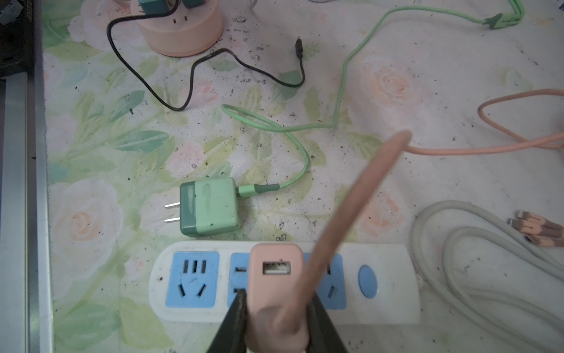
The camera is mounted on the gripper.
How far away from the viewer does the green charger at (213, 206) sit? About 16.0 cm.
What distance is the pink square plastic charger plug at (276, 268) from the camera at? Looks like 8.9 cm.
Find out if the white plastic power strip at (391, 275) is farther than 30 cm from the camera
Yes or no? no
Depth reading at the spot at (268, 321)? Its depth is about 7.8 cm.
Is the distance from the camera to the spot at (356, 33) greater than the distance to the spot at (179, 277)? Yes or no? yes
